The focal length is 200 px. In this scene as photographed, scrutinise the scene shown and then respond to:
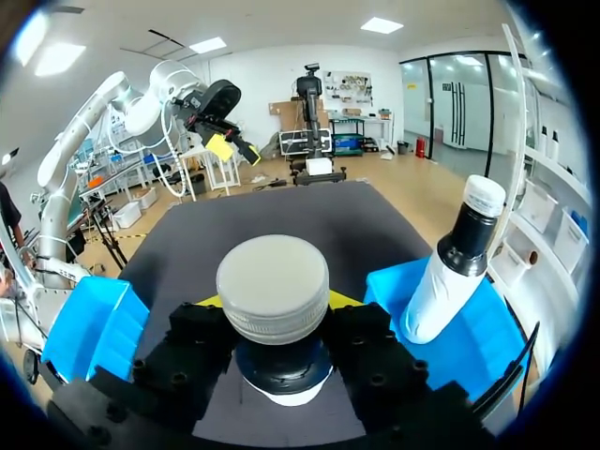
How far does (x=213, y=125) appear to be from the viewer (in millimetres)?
316

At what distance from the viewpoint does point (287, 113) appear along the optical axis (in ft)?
11.50

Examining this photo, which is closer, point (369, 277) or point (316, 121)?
point (369, 277)

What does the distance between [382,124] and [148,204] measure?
4958 millimetres

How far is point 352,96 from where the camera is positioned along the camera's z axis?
11.711 ft

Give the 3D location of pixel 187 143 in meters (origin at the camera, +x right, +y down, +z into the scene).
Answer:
(-2.180, -1.632, 3.680)

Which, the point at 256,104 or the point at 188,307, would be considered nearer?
the point at 188,307

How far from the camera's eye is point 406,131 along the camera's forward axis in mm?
3864

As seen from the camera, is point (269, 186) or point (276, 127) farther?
point (276, 127)

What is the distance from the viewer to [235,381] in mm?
169

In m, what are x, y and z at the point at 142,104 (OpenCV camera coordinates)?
(-0.339, -0.267, 0.308)

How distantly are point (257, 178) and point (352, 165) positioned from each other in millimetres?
1599

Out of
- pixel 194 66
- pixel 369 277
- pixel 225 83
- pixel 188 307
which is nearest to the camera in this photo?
pixel 188 307

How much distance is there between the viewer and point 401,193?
7.223 feet

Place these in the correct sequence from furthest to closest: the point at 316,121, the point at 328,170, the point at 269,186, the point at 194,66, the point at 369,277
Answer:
the point at 194,66, the point at 269,186, the point at 328,170, the point at 316,121, the point at 369,277

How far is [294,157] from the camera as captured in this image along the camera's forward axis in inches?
140.84

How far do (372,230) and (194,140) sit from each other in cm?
435.4

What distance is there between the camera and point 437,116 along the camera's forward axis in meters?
2.68

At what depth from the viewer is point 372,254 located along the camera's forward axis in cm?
33.5

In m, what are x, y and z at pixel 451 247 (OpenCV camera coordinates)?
(0.141, 0.024, 0.128)

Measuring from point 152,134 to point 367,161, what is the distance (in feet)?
11.62

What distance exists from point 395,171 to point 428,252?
10.030 ft

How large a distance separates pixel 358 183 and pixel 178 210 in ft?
1.94
